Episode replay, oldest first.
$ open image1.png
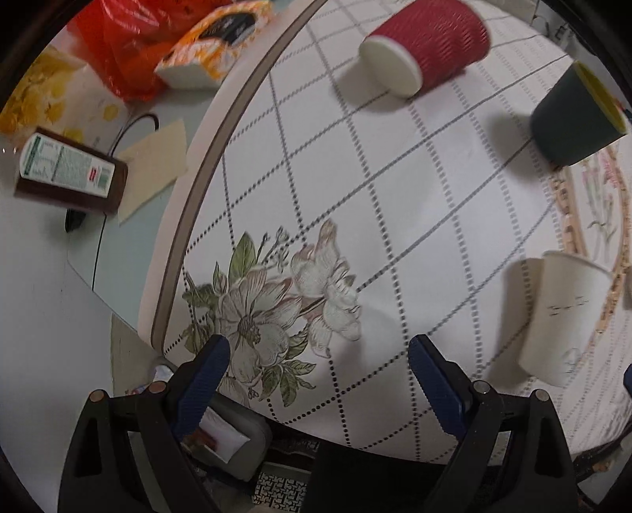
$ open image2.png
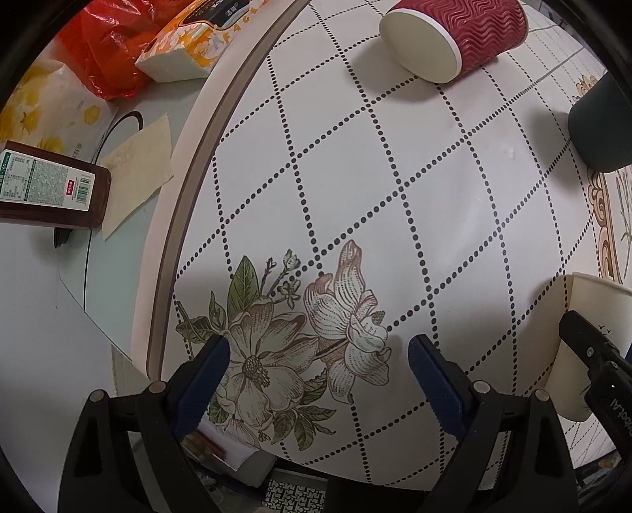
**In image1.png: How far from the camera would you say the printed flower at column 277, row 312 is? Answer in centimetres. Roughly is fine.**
roughly 18 cm

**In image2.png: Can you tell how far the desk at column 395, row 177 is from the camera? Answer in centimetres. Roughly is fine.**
roughly 13 cm

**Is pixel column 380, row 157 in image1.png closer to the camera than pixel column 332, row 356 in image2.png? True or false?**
false

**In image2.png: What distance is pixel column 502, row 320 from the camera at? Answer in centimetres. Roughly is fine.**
roughly 12 cm

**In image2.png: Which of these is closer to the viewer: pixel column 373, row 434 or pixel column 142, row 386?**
pixel column 373, row 434

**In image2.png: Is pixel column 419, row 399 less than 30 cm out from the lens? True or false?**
true

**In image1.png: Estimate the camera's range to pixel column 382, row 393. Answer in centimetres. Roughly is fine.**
roughly 16 cm

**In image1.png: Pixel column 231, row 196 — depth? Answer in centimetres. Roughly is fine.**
roughly 19 cm

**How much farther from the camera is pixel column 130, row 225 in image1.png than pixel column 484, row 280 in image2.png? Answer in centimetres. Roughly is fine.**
10 cm

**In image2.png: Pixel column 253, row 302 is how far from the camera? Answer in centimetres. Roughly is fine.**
roughly 15 cm

